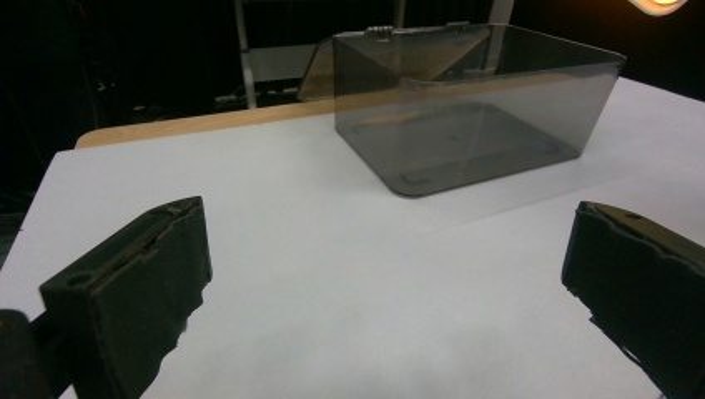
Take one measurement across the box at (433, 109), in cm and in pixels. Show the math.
Actual size: about 25.6 cm
Edge pixels: (335, 109), (601, 109)
Size in the image = 601 - 335 = 266 px
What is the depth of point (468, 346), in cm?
19.6
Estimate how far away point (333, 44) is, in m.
0.354
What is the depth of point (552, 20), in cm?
136.5
